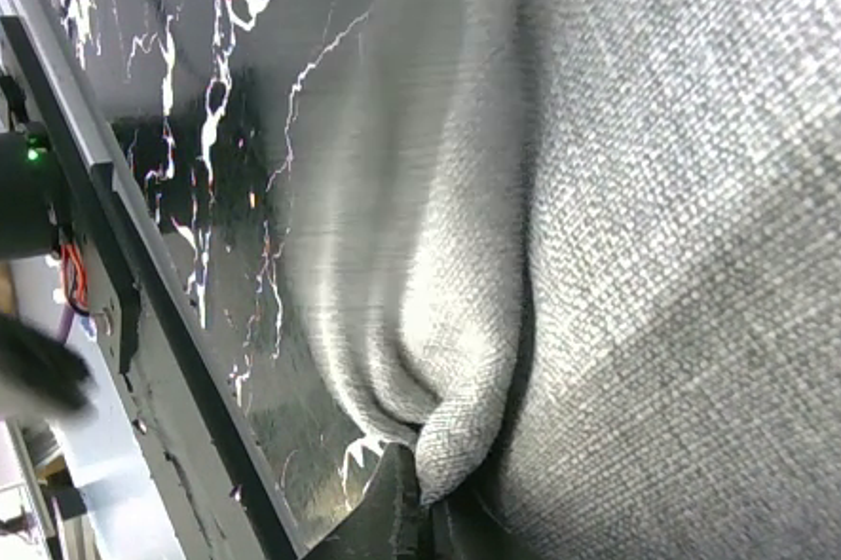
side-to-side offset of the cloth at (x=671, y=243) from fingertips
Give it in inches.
1.2 inches right
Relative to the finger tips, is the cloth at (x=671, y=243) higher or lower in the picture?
higher
